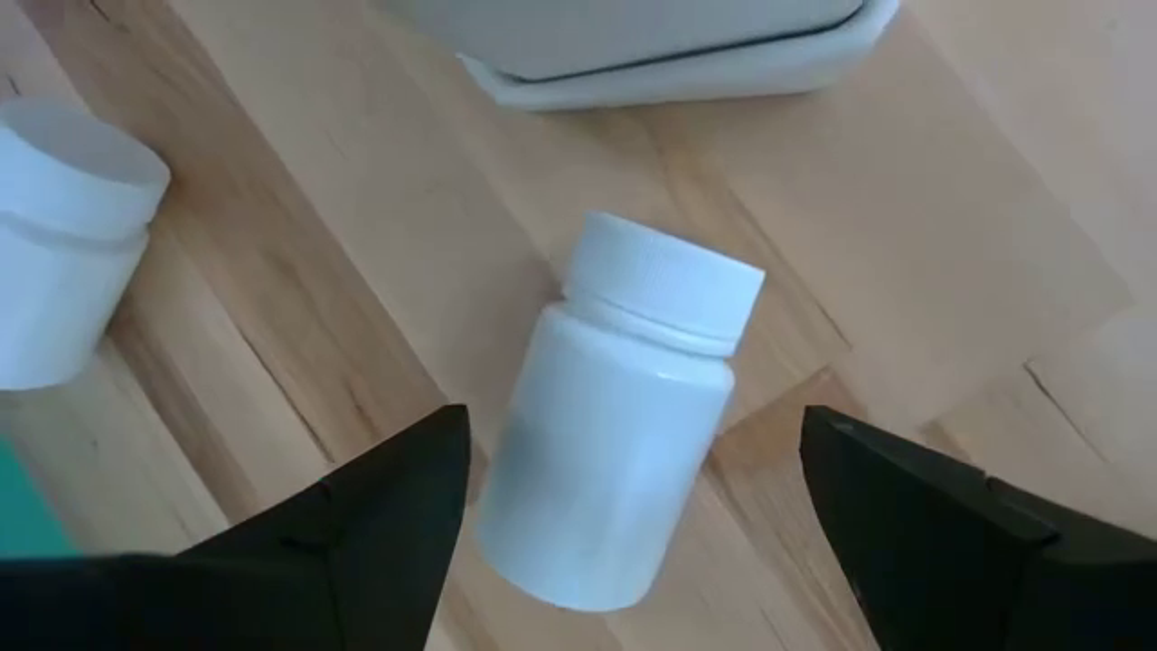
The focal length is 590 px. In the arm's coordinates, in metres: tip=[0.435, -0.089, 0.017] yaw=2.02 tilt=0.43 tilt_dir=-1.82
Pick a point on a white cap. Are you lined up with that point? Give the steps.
White cap: pixel (664, 279)
Where the gripper would land: (645, 425)
Offset right in the picture ≈ 0.005 m
Offset up in the picture ≈ 0.027 m
Picture right, in the arm's axes = (cos(yaw), sin(yaw)) = (cos(2.02), sin(2.02)) = (-0.434, 0.901)
Picture up, in the arm's axes = (-sin(yaw), cos(yaw)) = (-0.901, -0.434)
Move = offset right · picture right + offset up · picture up = 0.005 · (-0.434, 0.901) + 0.027 · (-0.901, -0.434) = (-0.026, -0.007) m
Target = tip + move = (0.435, -0.089) + (-0.026, -0.007) = (0.409, -0.096) m
Length of the move = √((-0.026)² + (-0.007)²) = 0.027 m
Lined up (within 0.02 m)? 0.027 ≥ 0.02, so no
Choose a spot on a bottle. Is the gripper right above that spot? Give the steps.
Bottle: pixel (624, 380)
Where the gripper would land: (645, 425)
Offset right in the picture ≈ -0.001 m
Offset up in the picture ≈ 0.010 m
Picture right, in the arm's axes = (cos(yaw), sin(yaw)) = (cos(2.02), sin(2.02)) = (-0.434, 0.901)
Picture up, in the arm's axes = (-sin(yaw), cos(yaw)) = (-0.901, -0.434)
Move = offset right · picture right + offset up · picture up = -0.001 · (-0.434, 0.901) + 0.010 · (-0.901, -0.434) = (-0.009, -0.005) m
Target = tip + move = (0.435, -0.089) + (-0.009, -0.005) = (0.426, -0.094) m
Length of the move = √((-0.009)² + (-0.005)²) = 0.010 m
Lined up (within 0.02 m)? 0.010 < 0.02, so yes
